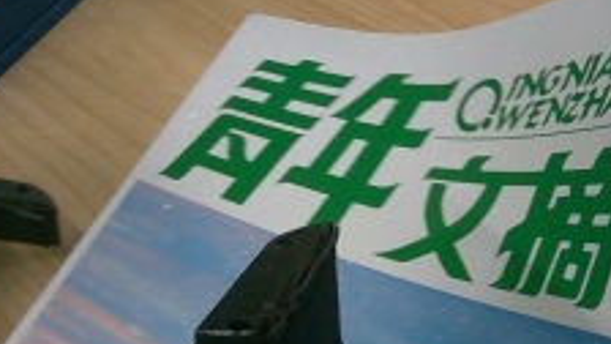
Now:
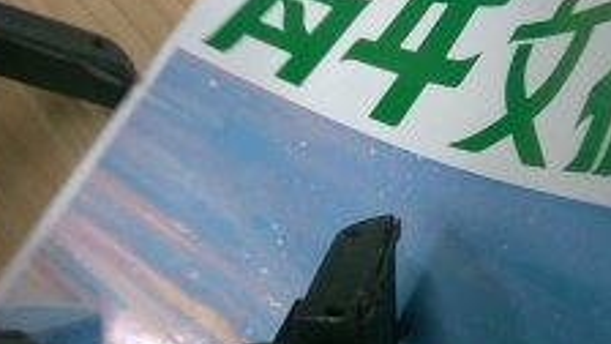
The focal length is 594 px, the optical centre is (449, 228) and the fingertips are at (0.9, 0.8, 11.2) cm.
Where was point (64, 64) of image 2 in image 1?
out of view
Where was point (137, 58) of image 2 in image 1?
[65, 205]
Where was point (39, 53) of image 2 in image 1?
out of view
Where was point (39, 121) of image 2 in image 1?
out of view
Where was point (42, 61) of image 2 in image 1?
out of view
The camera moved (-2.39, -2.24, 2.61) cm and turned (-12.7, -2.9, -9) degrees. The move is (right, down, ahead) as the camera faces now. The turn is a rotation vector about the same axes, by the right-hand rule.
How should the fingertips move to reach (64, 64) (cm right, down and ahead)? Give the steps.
In image 1: out of view, so can't triangulate
Depth by eye: about 15.8 cm
Right of the camera: about -10.4 cm
Down from the camera: about -4.4 cm
Offset = (right, down, depth) - fingertips = (-10.4, -4.4, 15.8) - (0.9, 0.8, 11.2) = (-11.3, -5.2, 4.6) cm
Would the fingertips close on that exact spot? no
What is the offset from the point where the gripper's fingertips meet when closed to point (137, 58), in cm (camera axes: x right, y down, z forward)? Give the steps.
In image 1: (65, 205)
Lens distortion: small
With the camera's turn undone = (65, 205) rotated by (12.7, 2.9, 9) degrees = (109, 14)
Parallax in y = 14 - 58 = -44 px
Pixels from centre = 14 - 228 = -214 px
Depth = (focal length * move down - pixels from centre * move ahead) / parallax = (594 * (-2.24) - (-214) * 2.61) / (-44) = (-1330.56 - (-558.54)) / (-44) = -772.02 / (-44) = 17.5 cm
Right of the camera = (x - centre x) * depth / focal length = (137 - 449) * 17.5 / 594 = -9.2 cm
Down from the camera = (y - centre y) * depth / focal length = (58 - 228) * 17.5 / 594 = -5.0 cm
Offset = (right, down, depth) - fingertips = (-9.2, -5.0, 17.5) - (0.9, 0.8, 11.2) = (-10.1, -5.8, 6.3) cm
Would the fingertips close on that exact spot? no
